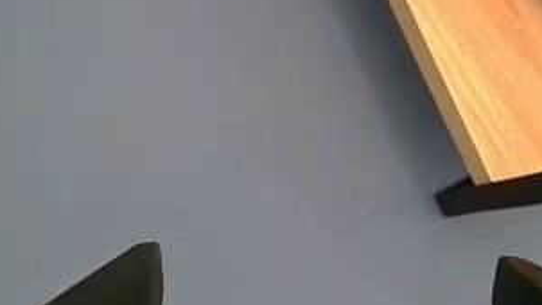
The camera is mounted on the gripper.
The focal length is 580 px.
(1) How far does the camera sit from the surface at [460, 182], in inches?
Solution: 9.7 in
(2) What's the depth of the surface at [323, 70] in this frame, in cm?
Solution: 24.7 cm
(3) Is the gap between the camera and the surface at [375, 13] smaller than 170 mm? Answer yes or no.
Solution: no
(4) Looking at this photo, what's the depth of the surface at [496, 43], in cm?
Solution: 23.0 cm
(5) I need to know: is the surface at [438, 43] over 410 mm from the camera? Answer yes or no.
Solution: no
